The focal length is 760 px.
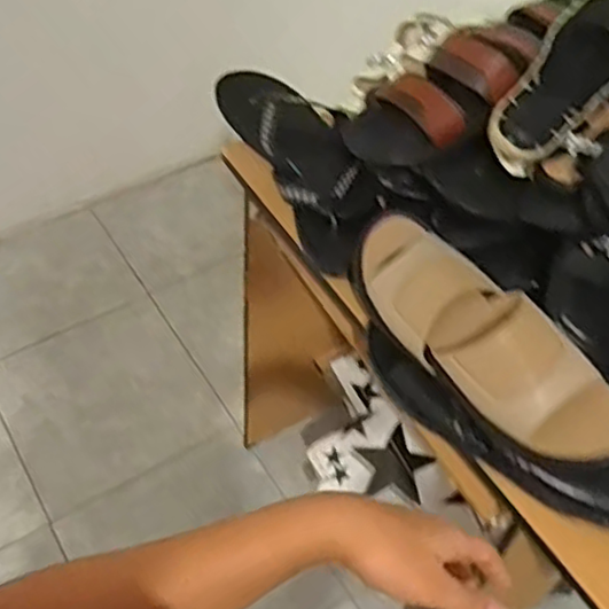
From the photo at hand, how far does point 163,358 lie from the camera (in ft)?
5.503

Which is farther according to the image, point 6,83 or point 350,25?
point 350,25

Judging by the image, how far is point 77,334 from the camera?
1.719 metres

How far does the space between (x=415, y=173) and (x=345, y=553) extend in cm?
50.8

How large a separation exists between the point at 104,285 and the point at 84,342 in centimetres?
16.5

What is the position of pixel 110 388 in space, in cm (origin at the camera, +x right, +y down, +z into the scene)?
(-42.0, 18.2, 162.1)

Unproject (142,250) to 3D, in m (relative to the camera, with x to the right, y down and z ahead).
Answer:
(-0.428, -0.142, 1.986)

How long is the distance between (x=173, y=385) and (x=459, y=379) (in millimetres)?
1029

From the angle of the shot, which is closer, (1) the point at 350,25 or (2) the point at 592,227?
(2) the point at 592,227

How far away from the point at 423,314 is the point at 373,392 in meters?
0.628

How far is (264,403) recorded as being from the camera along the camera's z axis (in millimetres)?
1502

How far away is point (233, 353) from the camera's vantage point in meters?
1.652

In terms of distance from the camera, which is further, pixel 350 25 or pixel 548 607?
pixel 350 25

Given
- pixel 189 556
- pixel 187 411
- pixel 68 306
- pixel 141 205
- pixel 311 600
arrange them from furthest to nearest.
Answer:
pixel 141 205 > pixel 68 306 > pixel 187 411 > pixel 311 600 > pixel 189 556

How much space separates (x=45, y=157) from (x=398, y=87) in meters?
1.280

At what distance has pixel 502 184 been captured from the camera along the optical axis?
0.818m

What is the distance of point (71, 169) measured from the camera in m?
1.867

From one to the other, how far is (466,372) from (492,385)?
0.025m

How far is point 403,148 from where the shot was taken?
781 mm

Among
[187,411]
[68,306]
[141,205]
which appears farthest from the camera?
[141,205]

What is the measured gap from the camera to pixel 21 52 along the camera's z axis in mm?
1544

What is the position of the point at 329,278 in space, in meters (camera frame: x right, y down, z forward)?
(0.028, -0.030, 0.860)

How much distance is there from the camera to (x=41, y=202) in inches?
73.65
